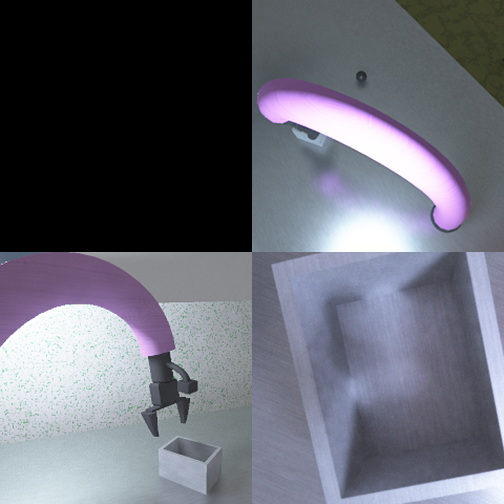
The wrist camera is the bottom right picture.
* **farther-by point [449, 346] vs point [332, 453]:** 2 inches
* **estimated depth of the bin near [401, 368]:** 8 inches
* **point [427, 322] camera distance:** 8 inches
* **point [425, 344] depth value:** 8 inches
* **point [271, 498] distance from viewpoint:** 9 inches
